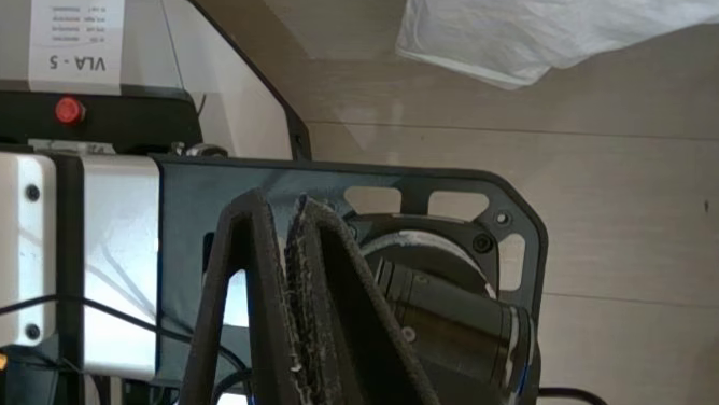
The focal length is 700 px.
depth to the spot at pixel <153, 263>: 16.7 inches
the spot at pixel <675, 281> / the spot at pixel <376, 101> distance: 17.0 inches
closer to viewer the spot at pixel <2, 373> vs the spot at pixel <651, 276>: the spot at pixel <2, 373>
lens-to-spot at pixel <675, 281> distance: 36.8 inches
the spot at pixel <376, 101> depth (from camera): 36.9 inches
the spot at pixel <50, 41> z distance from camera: 26.8 inches
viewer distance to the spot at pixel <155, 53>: 26.7 inches
